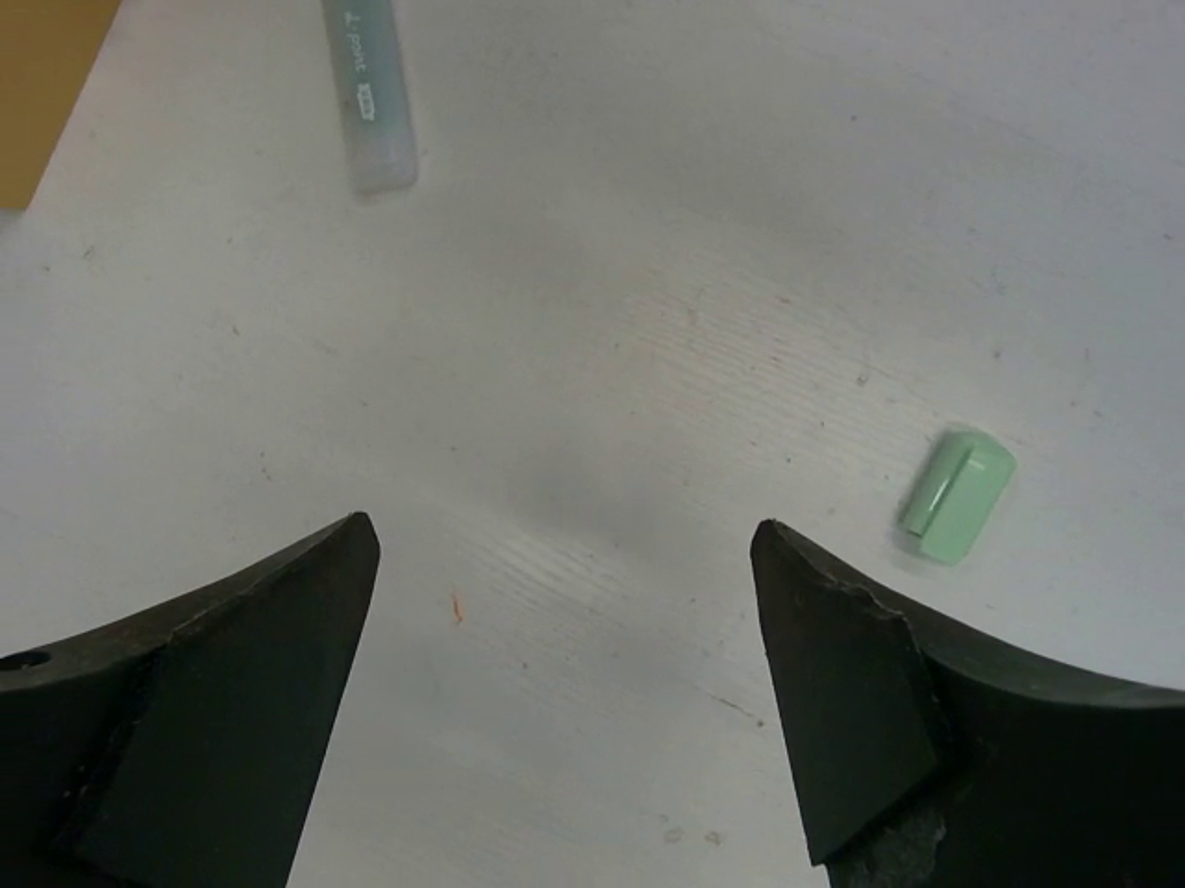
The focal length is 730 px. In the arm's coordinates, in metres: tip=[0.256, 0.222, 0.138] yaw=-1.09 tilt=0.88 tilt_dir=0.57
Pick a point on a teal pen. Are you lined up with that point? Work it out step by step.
Teal pen: pixel (363, 37)
Going straight down, the gripper lands at: (608, 497)
Offset right in the picture ≈ -0.093 m
Offset up in the picture ≈ 0.169 m
Picture right, in the arm's axes = (cos(yaw), sin(yaw)) = (cos(-1.09), sin(-1.09)) = (0.462, -0.887)
Picture up, in the arm's axes = (-sin(yaw), cos(yaw)) = (0.887, 0.462)
Move = offset right · picture right + offset up · picture up = -0.093 · (0.462, -0.887) + 0.169 · (0.887, 0.462) = (0.107, 0.161) m
New position = tip + move = (0.256, 0.222) + (0.107, 0.161) = (0.363, 0.383) m
Length of the move = √(0.107² + 0.161²) = 0.193 m
Lined up (within 0.02 m)? 0.193 ≥ 0.02, so no
